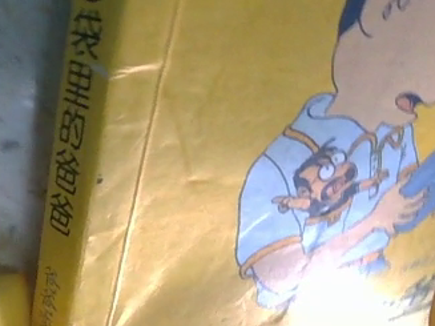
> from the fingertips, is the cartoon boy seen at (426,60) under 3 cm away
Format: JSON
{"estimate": false}
